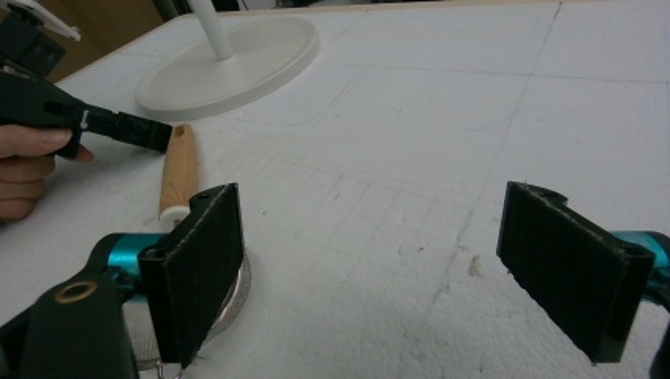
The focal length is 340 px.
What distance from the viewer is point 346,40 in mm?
362

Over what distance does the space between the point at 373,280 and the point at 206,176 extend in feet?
0.490

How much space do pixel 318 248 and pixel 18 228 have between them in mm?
242

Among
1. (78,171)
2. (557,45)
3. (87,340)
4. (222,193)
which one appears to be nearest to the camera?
(87,340)

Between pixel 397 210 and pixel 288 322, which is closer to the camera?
pixel 288 322

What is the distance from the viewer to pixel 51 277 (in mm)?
208

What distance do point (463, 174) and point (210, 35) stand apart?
303 mm

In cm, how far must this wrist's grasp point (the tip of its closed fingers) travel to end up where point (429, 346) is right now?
6.3

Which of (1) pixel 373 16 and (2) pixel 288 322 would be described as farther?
(1) pixel 373 16

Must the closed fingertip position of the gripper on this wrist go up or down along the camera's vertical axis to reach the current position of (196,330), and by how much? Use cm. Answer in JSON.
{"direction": "down", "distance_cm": 2.4}

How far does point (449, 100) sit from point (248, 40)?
10.49 inches

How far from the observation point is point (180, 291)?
67mm

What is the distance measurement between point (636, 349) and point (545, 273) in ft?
0.230

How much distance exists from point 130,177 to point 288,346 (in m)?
0.203

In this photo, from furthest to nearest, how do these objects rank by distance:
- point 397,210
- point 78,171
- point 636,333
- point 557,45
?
point 78,171
point 557,45
point 397,210
point 636,333

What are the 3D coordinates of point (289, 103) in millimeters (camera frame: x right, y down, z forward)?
(-38, -73, 293)

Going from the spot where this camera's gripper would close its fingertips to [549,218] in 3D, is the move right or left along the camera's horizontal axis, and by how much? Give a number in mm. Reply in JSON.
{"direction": "right", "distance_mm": 41}

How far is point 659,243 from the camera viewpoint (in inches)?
2.70

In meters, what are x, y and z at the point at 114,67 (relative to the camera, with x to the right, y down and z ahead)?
(-0.320, -0.178, 0.496)

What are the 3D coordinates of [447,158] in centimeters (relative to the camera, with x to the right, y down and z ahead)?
(6.6, -1.8, 20.0)

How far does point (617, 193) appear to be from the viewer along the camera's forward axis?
15.8 cm

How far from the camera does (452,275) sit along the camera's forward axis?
14.8cm

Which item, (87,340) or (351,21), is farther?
(351,21)

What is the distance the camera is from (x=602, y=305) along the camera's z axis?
0.064 meters

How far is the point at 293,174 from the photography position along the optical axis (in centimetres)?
22.4

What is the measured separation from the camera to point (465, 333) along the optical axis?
13.0 cm

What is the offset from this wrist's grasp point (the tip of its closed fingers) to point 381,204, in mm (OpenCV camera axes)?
(17, 2, 75)
